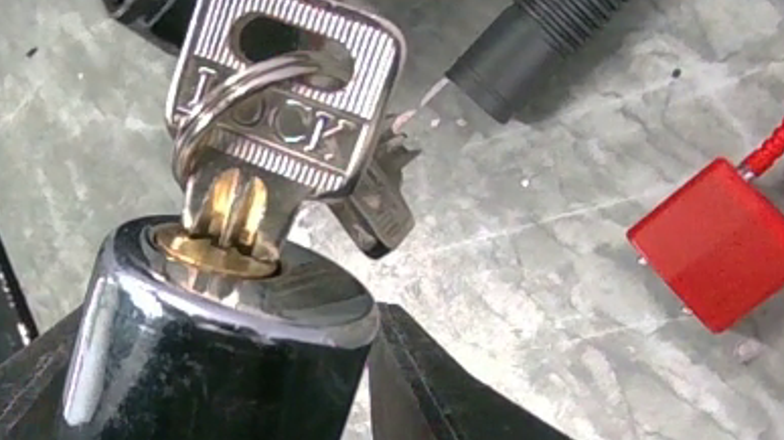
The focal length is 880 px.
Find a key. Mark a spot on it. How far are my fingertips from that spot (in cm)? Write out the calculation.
Where the fingertips would meet: pixel (245, 319), depth ≈ 14.9 cm
Key: pixel (278, 157), depth ≈ 11.6 cm
Ahead = object depth - fingertip depth = 11.6 - 14.9 = -3.3 cm
Right of the fingertips ≈ 0.6 cm
Down from the fingertips ≈ -2.5 cm
Distance = sqrt(ahead^2 + right^2 + down^2) = sqrt((-3.3)^2 + 0.6^2 + (-2.5)^2) = 4.2 cm
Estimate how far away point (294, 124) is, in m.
0.115
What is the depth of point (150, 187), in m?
0.353
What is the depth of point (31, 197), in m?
0.396
